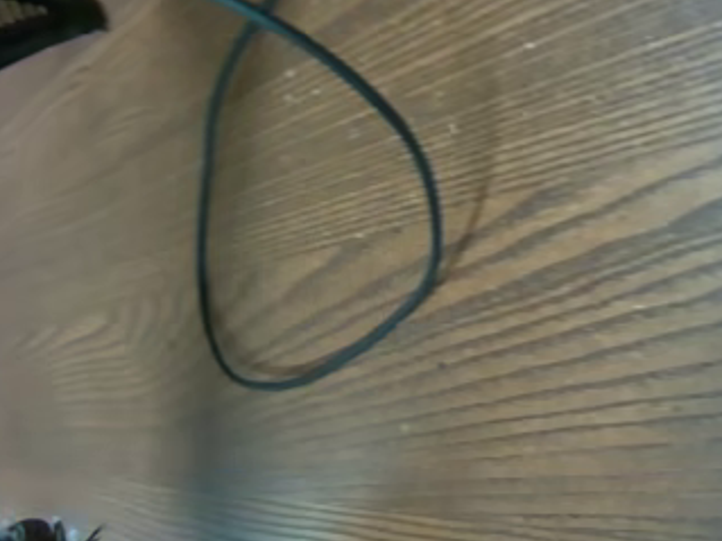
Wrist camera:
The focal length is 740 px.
In the comparison between the spot at pixel 655,499 and the spot at pixel 80,320, the closer to the camera is the spot at pixel 655,499.
The distance between the camera and the spot at pixel 159,195 comes out to forty-four centimetres.
The distance of the spot at pixel 71,499 from the spot at pixel 594,141 is about fifty-six centimetres.
